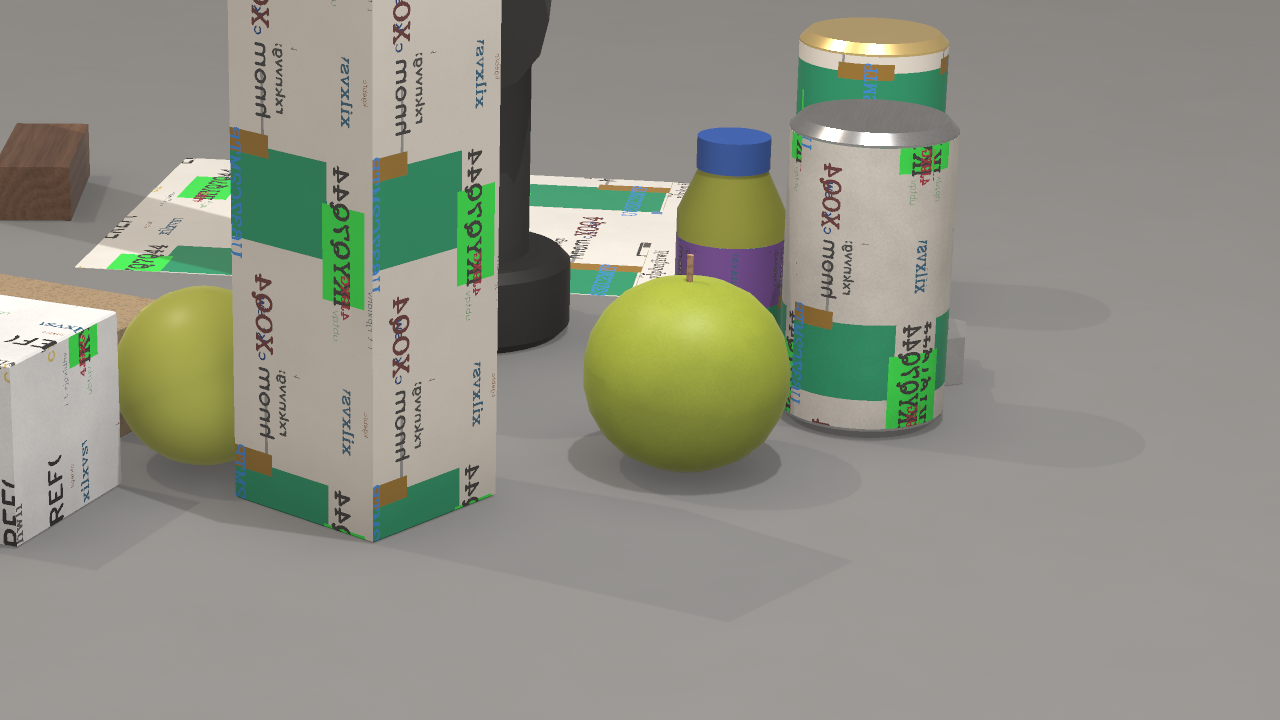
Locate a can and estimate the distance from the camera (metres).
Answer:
(868, 265), 1.132 metres

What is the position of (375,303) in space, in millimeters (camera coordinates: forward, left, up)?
(1011, 90, 19)

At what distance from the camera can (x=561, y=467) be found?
111.6 centimetres

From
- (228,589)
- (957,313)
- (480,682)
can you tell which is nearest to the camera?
(480,682)

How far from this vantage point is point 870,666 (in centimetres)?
94.7

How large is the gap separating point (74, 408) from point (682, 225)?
0.901ft

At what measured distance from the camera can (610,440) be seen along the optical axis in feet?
3.627

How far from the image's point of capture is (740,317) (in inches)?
42.81

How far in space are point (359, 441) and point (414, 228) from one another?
0.252 feet

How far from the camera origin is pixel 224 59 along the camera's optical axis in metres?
1.785

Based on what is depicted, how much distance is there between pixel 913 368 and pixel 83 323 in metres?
0.320

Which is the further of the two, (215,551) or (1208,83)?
(1208,83)

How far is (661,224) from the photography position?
4.759 feet

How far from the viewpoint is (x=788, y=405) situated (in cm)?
116.8

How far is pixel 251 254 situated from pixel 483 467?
115 millimetres

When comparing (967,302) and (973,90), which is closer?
(967,302)

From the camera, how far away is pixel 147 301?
1.156 meters

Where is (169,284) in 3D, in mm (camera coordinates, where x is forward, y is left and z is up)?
(1332, 211, 34)
